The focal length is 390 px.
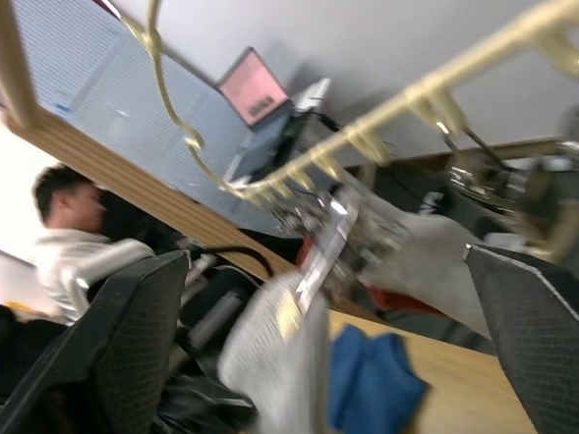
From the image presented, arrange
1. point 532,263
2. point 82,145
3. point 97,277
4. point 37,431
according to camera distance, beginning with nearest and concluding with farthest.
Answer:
point 37,431 < point 532,263 < point 97,277 < point 82,145

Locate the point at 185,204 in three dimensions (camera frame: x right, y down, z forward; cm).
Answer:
(-16.8, -2.0, 62.2)

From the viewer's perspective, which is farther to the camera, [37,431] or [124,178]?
[124,178]

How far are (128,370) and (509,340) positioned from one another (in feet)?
0.25

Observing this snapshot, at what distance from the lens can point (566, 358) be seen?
6.5 cm

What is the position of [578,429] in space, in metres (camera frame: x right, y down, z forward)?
(0.049, 0.036, 0.063)

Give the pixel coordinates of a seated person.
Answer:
(67, 236)

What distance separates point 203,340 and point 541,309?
164 mm

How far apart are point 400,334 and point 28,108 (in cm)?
52.6

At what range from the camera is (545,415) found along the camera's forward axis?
0.07m

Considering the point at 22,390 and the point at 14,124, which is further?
the point at 14,124

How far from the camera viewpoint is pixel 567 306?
6.6 cm

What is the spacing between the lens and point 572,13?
4.85 inches

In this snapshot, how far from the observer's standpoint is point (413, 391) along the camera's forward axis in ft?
1.31

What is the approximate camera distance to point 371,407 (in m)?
0.43

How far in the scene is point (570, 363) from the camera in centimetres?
6.4

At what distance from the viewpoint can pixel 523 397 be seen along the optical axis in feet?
0.26

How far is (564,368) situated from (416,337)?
0.41 meters
